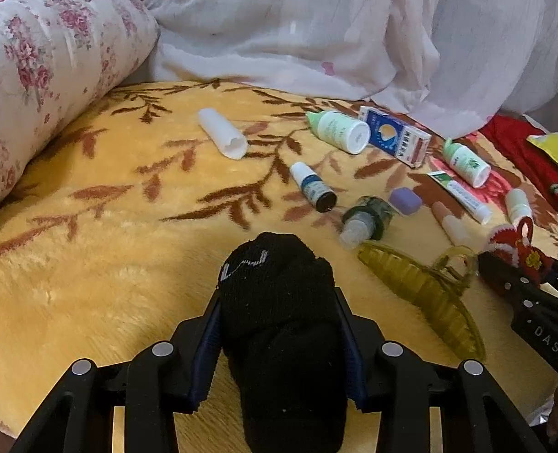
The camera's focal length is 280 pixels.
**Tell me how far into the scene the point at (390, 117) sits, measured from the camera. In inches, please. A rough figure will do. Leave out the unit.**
14

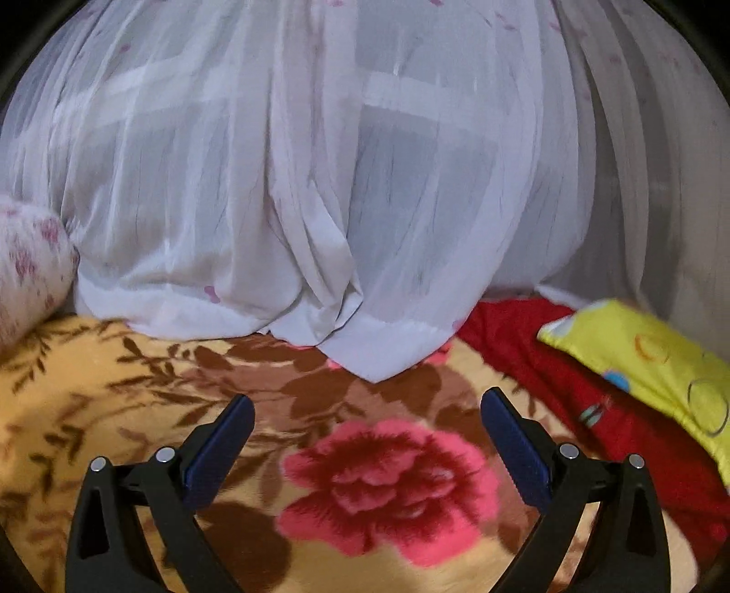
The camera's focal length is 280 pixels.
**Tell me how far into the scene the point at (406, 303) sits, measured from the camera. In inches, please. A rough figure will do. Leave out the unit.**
16

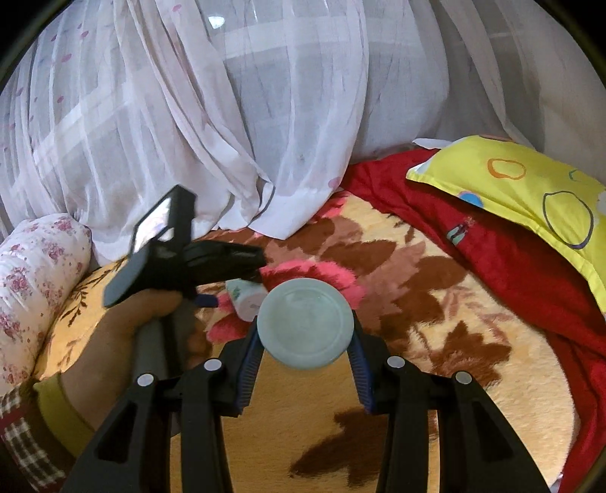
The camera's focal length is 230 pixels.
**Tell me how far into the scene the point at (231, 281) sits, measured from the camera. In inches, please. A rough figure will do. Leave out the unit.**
11

